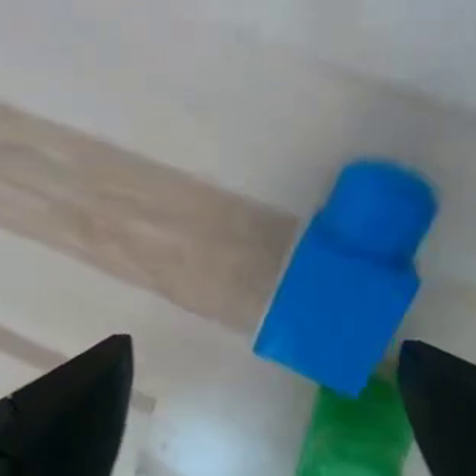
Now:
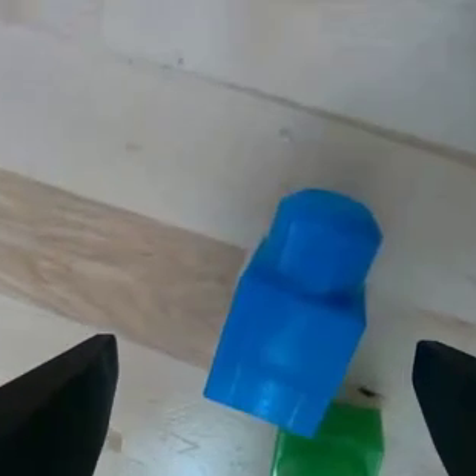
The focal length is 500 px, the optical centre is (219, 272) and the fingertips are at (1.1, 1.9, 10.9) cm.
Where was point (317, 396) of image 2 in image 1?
[362, 360]
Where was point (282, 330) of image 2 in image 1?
[337, 290]
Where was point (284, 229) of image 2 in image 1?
[347, 192]
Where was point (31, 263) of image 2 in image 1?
[85, 221]
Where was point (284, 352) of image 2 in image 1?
[336, 313]
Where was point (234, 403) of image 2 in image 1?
[281, 359]
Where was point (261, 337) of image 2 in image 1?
[316, 296]
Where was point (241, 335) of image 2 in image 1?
[296, 293]
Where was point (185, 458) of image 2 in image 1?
[217, 420]
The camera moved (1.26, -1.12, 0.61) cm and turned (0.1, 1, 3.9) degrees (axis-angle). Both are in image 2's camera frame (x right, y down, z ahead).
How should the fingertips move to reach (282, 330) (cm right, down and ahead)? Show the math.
Same point in image 1: (337, 290)
Lens distortion: small
Corrected for the turn = (337, 290) rotated by (-0.1, -1, -3.9) degrees = (329, 283)
Disparity in x = 329 − 282 = 47 px
Pixels from centre = 329 − 219 = 110 px
Depth = (focal length × move right − pixels from centre × move ahead) ÷ disparity = (500 × 1.26 − 110 × 0.61) ÷ 47 = (630 − 67.1) ÷ 47 = 562.9 ÷ 47 = 12.0 cm
Right of the camera = (x − centre x) × depth ÷ focal length = (282 − 219) × 12.0 ÷ 500 = 1.5 cm
Down from the camera = (y − centre y) × depth ÷ focal length = (330 − 272) × 12.0 ÷ 500 = 1.4 cm
Offset = (right, down, depth) − fingertips = (1.5, 1.4, 12.0) − (1.1, 1.9, 10.9) = (0.4, -0.5, 1.1) cm
Would closing now pinch that exact spot? maybe
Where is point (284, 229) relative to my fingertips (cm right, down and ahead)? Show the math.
Same point in image 1: (347, 192)
Lens distortion: small
Corrected for the turn = (347, 192) rotated by (-0.1, -1, -3.9) degrees = (332, 185)
Disparity in x = 332 − 284 = 48 px
Pixels from centre = 332 − 219 = 113 px
Depth = (focal length × move right − pixels from centre × move ahead) ÷ disparity = (500 × 1.26 − 113 × 0.61) ÷ 48 = (630 − 68.93) ÷ 48 = 561.07 ÷ 48 = 11.7 cm
Right of the camera = (x − centre x) × depth ÷ focal length = (284 − 219) × 11.7 ÷ 500 = 1.5 cm
Down from the camera = (y − centre y) × depth ÷ focal length = (229 − 272) × 11.7 ÷ 500 = -1.0 cm
Offset = (right, down, depth) − fingertips = (1.5, -1.0, 11.7) − (1.1, 1.9, 10.9) = (0.4, -2.9, 0.8) cm
Would closing now pinch that exact spot? no
